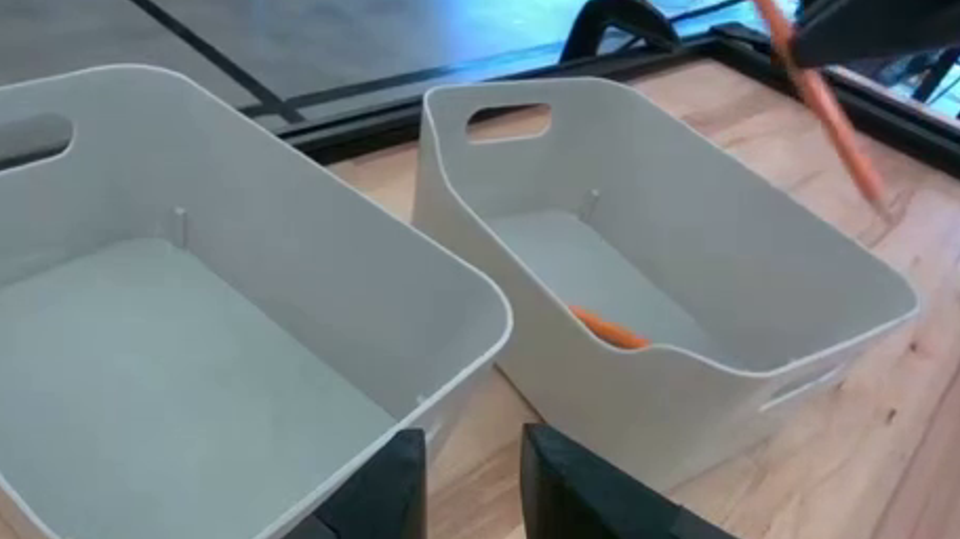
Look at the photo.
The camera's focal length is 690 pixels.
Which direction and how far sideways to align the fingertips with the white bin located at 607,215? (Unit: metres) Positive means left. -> -0.104
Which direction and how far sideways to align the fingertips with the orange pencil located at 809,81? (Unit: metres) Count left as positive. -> -0.133
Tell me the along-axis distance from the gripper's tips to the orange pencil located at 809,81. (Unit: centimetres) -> 16.3
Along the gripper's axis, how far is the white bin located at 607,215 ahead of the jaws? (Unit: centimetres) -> 29.9
